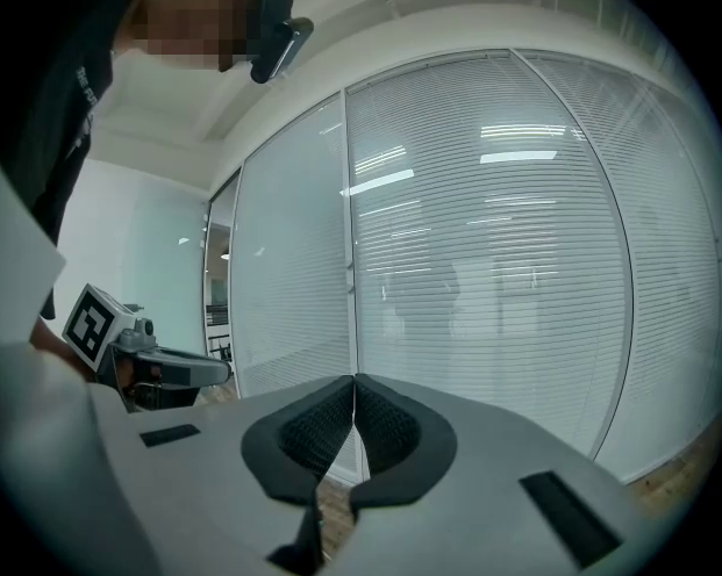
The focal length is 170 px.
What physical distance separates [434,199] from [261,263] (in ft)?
3.300

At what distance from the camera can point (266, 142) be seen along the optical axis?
43.93 inches

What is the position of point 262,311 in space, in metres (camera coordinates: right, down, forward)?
(-0.607, 0.147, 0.990)

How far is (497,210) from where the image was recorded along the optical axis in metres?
0.480

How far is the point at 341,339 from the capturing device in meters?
0.731

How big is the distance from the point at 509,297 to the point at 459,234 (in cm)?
26.5

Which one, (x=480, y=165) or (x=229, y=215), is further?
(x=229, y=215)

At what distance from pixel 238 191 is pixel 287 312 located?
4.138 feet

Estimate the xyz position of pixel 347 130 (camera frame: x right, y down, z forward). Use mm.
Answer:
(-69, -845, 756)

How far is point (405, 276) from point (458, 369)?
377 millimetres

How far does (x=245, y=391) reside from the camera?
1118 millimetres

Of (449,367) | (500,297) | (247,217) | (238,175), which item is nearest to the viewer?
(500,297)

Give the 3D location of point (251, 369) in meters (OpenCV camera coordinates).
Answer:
(-0.774, 0.585, 1.060)

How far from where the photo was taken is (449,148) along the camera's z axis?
0.543 metres

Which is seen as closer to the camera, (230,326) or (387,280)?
(387,280)

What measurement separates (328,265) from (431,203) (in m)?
0.490

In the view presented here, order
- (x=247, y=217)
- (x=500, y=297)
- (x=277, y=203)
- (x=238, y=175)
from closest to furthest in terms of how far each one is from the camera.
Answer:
(x=500, y=297) < (x=277, y=203) < (x=247, y=217) < (x=238, y=175)

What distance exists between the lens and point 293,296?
0.864 meters

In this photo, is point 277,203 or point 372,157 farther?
point 277,203

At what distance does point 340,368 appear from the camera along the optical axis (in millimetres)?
733

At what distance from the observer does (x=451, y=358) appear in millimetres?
542

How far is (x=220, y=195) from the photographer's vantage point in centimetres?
165.9

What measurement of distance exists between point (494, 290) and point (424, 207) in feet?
1.231
